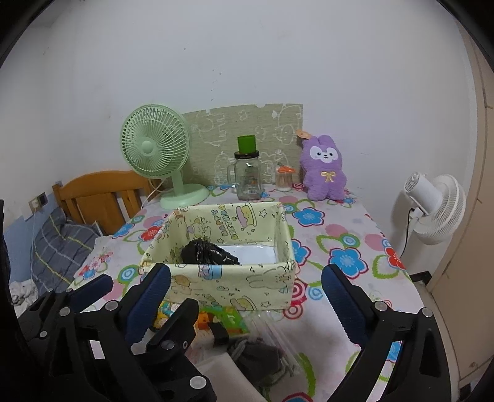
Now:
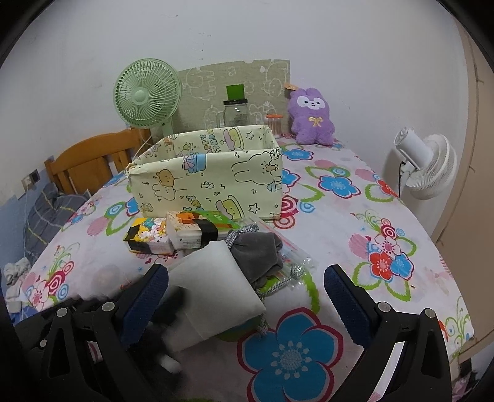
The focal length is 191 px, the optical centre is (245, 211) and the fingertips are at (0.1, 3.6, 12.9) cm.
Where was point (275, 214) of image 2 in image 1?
[285, 306]
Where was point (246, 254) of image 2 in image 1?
[253, 362]
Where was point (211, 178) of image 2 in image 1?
[226, 284]
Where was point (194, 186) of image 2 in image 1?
[210, 289]
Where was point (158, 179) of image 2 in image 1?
[174, 280]
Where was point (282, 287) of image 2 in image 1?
[284, 374]
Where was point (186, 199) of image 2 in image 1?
[202, 296]
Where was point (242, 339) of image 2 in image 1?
out of view
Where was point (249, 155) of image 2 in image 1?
[264, 270]
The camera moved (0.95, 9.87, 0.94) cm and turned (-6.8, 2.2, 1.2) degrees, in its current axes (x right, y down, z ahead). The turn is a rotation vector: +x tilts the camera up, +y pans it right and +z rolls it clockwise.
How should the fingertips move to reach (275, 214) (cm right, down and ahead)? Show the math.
Match in image 1: (285, 306)
Lens distortion: too large to triangulate
Depth by eye: about 24.3 cm
Right of the camera = (x - centre x) * depth / focal length = (275 - 245) * 24.3 / 191 = 3.8 cm
Down from the camera = (y - centre y) * depth / focal length = (214 - 211) * 24.3 / 191 = 0.4 cm
From the fingertips = (right, down, depth) - fingertips = (3.8, 0.4, 24.3) - (0.1, 3.6, 12.9) = (3.7, -3.2, 11.4) cm
Would closing now pinch that exact spot? no
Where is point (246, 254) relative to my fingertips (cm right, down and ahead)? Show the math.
Match in image 1: (253, 362)
Lens distortion: too large to triangulate
Depth by eye: about 15.2 cm
Right of the camera = (x - centre x) * depth / focal length = (246 - 245) * 15.2 / 191 = 0.1 cm
Down from the camera = (y - centre y) * depth / focal length = (254 - 211) * 15.2 / 191 = 3.4 cm
From the fingertips = (right, down, depth) - fingertips = (0.1, 3.4, 15.2) - (0.1, 3.6, 12.9) = (0.0, -0.2, 2.3) cm
Would closing now pinch that exact spot? no
